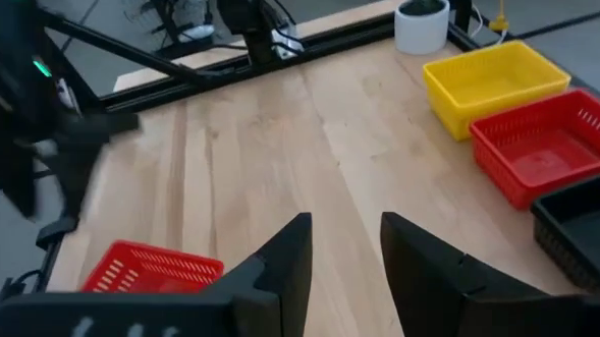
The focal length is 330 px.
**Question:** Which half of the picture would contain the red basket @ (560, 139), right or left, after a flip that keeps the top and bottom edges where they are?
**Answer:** Left

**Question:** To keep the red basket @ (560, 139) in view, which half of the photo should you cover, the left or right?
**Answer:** Left

